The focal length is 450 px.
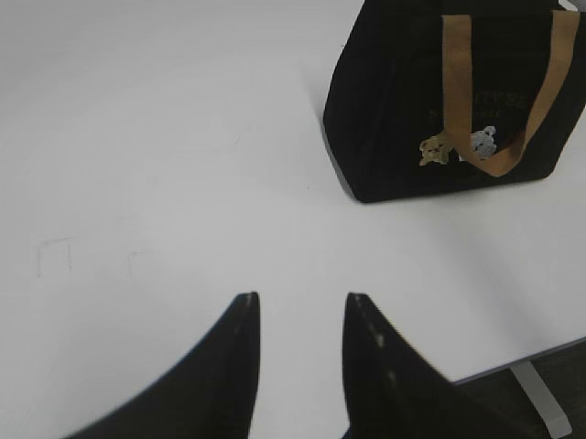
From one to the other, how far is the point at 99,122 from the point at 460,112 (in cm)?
41.0

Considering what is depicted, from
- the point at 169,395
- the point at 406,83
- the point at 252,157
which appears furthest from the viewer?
the point at 252,157

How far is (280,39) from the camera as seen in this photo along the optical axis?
0.699 meters

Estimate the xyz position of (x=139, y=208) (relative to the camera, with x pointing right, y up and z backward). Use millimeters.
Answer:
(-159, -2, -461)

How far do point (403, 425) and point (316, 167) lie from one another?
455 millimetres

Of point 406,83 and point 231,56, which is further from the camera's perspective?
point 231,56

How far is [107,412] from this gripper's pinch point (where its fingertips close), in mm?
282

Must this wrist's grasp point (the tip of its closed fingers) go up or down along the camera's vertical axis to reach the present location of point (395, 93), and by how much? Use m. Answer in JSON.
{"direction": "up", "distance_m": 0.129}

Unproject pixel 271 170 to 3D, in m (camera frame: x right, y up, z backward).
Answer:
(-0.027, 0.041, -0.507)

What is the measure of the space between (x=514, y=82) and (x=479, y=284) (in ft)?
0.601

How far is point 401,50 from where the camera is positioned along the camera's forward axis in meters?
0.356

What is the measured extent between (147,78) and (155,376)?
41.3cm

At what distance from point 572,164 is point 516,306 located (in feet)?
0.764

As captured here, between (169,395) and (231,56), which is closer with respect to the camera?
(169,395)

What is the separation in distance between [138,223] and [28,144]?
18.2 cm

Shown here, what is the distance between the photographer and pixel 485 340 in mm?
383

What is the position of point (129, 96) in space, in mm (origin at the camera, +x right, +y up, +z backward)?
(-214, 142, -583)

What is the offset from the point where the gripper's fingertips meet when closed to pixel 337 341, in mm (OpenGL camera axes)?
(33, -81, -256)

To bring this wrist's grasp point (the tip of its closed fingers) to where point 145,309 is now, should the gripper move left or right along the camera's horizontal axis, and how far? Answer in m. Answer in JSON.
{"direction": "left", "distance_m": 0.131}

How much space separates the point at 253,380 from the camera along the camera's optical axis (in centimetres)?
10.7

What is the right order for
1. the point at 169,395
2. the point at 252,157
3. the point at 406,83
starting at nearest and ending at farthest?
the point at 169,395 < the point at 406,83 < the point at 252,157

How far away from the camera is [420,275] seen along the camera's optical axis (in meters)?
0.423

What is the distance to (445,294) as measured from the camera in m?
0.411

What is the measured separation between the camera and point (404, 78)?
0.372 m

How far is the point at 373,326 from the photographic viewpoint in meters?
0.098

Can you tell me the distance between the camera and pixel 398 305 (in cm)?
40.1

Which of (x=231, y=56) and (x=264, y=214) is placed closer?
(x=264, y=214)
